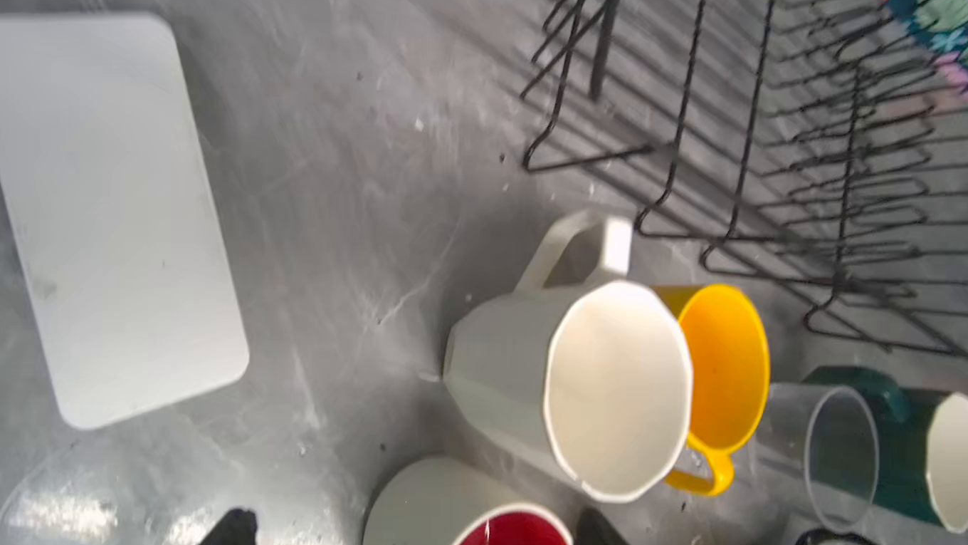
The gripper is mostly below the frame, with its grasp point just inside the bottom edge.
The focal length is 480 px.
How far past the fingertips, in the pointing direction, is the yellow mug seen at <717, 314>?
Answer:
Around 0.168 m to go.
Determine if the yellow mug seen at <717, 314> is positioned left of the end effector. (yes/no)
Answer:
no
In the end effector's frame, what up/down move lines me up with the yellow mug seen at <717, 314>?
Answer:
It's 0.058 m down in the gripper's frame.
